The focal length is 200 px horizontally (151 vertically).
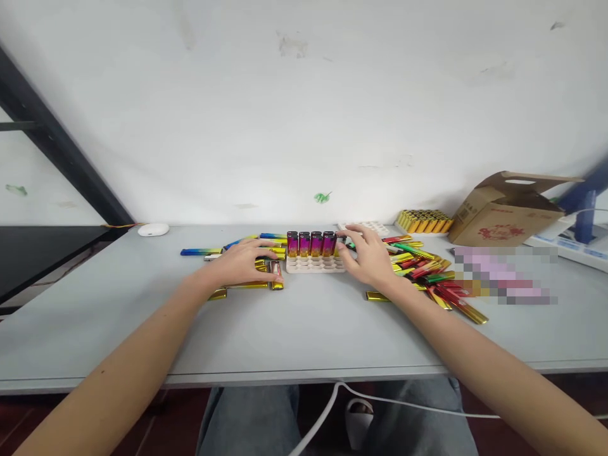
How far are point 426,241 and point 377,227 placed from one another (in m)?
0.12

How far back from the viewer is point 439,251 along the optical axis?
1.531 feet

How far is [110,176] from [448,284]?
750 mm

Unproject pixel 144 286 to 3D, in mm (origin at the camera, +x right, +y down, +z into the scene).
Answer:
(-268, 129, 342)

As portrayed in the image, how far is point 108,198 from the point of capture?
0.48m

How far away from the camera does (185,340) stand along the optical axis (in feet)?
0.83

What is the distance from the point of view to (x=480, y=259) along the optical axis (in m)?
0.42

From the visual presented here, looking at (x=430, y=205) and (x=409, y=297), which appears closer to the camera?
(x=409, y=297)

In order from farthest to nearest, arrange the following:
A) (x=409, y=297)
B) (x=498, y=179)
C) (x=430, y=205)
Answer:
(x=430, y=205), (x=498, y=179), (x=409, y=297)

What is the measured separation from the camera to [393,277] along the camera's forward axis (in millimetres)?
310

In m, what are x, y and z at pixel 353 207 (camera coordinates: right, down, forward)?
(0.132, -0.072, 0.532)

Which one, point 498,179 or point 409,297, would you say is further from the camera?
point 498,179

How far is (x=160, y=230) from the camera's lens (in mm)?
494

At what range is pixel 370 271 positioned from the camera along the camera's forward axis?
1.036 ft

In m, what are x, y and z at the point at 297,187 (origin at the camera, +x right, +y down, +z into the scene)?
(-0.014, -0.128, 0.478)

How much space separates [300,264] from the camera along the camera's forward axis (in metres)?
0.40

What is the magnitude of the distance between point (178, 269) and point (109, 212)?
30.6cm

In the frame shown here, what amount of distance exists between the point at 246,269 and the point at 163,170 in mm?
348

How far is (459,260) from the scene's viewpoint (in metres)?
0.45

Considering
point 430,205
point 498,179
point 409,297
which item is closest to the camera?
point 409,297

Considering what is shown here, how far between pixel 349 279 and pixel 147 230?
0.49 m

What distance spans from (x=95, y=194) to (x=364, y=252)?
0.60 m
